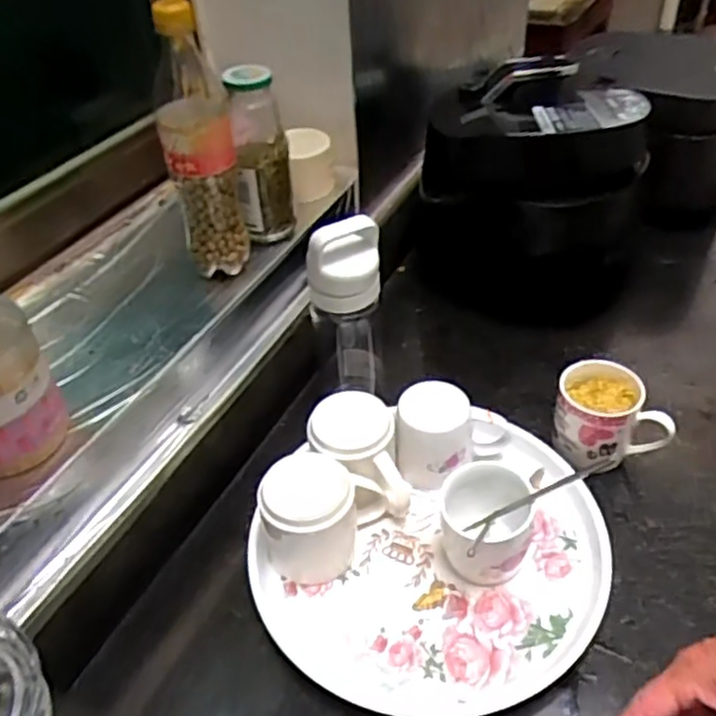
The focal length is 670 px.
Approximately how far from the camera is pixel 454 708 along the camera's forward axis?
1.650 ft

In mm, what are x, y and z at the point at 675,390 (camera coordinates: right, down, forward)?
(350, 36, 740)

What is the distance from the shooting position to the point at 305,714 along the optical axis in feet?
1.631

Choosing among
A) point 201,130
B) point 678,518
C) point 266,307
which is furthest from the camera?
point 266,307

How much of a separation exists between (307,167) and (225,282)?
16.8 cm

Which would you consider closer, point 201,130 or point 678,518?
point 201,130

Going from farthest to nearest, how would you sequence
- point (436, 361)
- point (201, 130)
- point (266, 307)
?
1. point (436, 361)
2. point (266, 307)
3. point (201, 130)

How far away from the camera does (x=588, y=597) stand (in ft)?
1.851

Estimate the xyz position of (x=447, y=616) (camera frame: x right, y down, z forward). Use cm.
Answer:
(7.5, 21.6, 56.0)

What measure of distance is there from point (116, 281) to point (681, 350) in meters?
0.647

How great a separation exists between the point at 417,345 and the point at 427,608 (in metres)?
0.339

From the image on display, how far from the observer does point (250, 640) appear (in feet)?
1.804

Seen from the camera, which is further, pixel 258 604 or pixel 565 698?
pixel 258 604

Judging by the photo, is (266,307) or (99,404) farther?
(266,307)

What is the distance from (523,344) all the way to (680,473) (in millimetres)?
241

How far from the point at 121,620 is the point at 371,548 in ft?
0.729

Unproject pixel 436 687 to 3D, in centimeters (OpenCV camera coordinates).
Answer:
(6.0, 25.4, 51.7)

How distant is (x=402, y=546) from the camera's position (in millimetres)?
614

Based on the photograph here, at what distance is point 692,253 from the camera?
0.941 m

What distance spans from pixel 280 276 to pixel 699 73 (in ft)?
2.569

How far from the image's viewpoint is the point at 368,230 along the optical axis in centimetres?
61.0

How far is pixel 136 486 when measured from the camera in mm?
558

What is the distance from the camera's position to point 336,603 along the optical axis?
1.880ft
